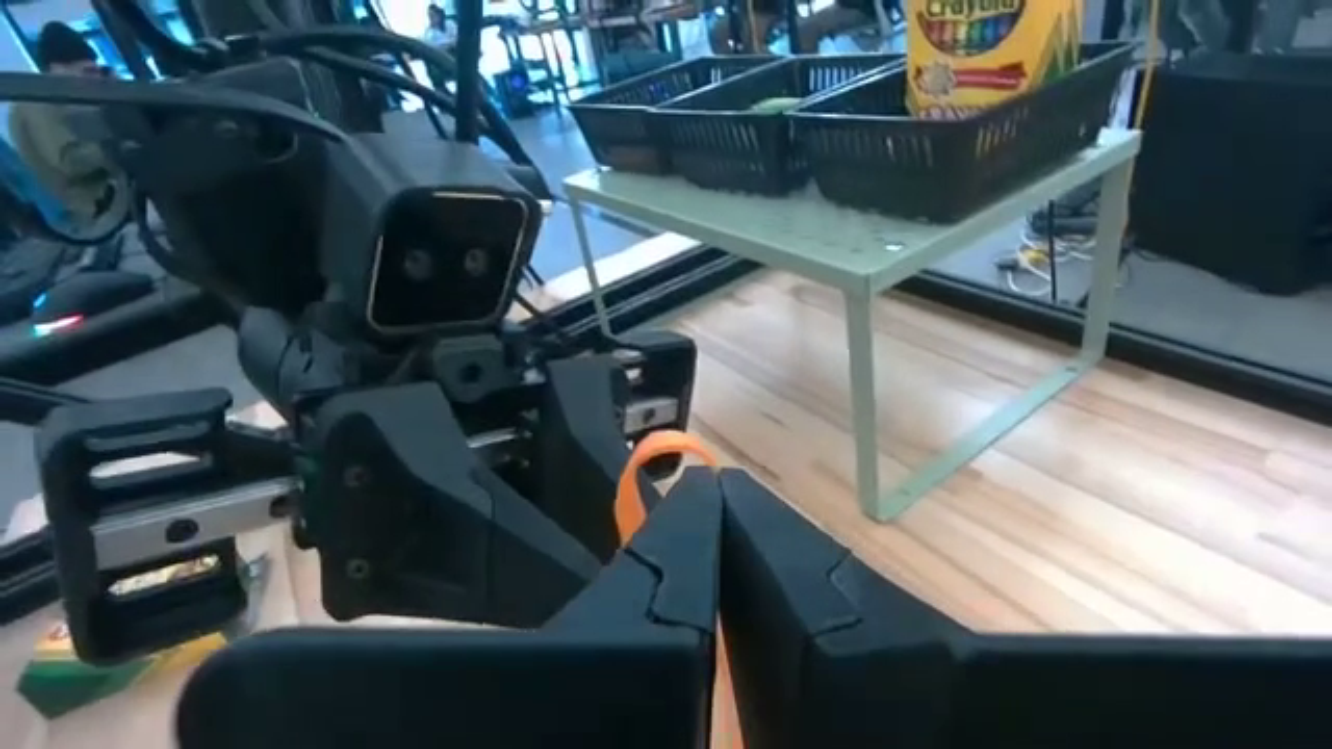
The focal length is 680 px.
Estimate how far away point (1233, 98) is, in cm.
179.7
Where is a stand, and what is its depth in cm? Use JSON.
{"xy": [854, 250], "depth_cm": 32.8}
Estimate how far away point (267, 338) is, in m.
0.224
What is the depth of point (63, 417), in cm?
13.9
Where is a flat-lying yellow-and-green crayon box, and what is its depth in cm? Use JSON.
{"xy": [63, 683], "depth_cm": 36.7}
